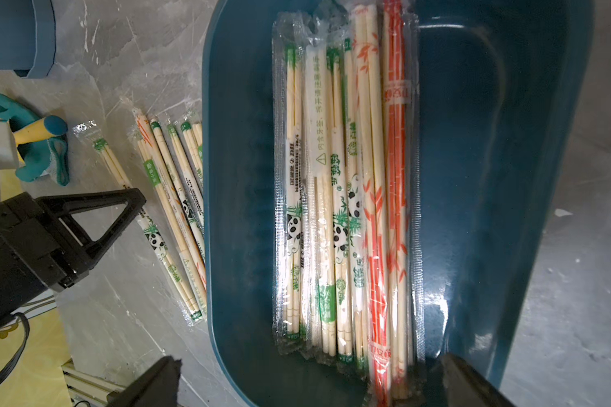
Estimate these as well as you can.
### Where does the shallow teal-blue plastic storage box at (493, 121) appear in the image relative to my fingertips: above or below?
above

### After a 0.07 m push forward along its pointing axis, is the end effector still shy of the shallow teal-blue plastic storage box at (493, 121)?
yes

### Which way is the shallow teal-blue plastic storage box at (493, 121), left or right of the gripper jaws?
right

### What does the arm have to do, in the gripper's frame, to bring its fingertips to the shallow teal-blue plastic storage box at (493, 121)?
0.102 m right / 0.063 m up / 0.090 m forward

